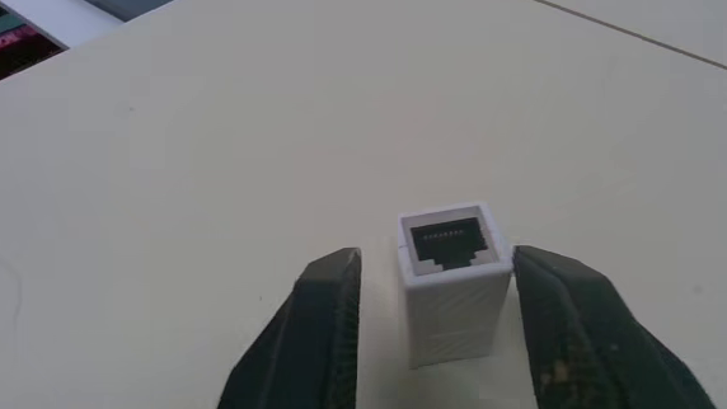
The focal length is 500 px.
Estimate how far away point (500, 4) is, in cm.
24.7
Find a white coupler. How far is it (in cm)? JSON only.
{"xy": [453, 282], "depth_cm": 9.5}
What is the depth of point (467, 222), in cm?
10.7
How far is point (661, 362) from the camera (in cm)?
6.5
